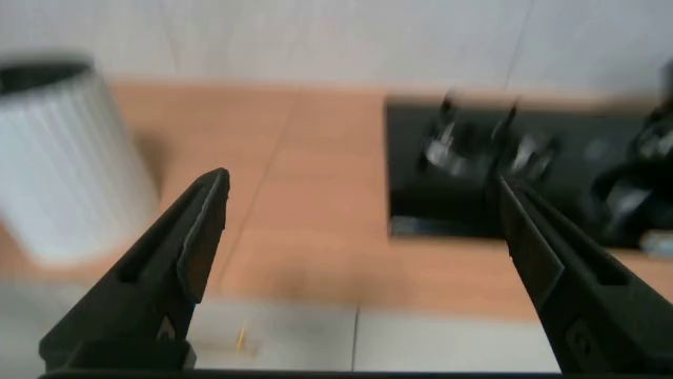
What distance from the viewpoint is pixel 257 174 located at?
1.718 feet

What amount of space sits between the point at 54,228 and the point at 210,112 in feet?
1.126

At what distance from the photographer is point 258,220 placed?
0.451 metres

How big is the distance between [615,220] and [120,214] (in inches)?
25.55

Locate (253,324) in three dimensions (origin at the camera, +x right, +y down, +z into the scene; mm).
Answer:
(-106, 183, 453)

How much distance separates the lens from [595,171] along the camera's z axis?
55.6 centimetres

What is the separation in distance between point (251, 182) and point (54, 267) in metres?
0.253

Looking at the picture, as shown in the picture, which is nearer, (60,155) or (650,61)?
(60,155)

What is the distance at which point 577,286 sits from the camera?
0.249 ft

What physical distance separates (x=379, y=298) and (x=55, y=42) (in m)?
1.011

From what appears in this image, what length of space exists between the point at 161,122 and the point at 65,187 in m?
0.290

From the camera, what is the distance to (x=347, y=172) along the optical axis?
20.98 inches

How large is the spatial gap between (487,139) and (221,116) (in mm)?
480

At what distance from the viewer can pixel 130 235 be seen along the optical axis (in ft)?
1.419

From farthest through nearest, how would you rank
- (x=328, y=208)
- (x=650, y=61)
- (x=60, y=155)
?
1. (x=650, y=61)
2. (x=328, y=208)
3. (x=60, y=155)

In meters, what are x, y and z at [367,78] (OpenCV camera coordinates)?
(0.077, -0.253, 0.814)

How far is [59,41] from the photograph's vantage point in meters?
0.859

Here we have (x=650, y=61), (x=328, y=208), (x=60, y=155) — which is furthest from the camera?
(x=650, y=61)

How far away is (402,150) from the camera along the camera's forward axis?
58.0 centimetres

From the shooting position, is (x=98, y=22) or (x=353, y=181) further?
(x=98, y=22)

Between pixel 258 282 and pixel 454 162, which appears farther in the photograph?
pixel 454 162

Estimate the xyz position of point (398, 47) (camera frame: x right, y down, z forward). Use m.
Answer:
(0.148, -0.323, 0.809)

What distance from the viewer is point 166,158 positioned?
548 millimetres
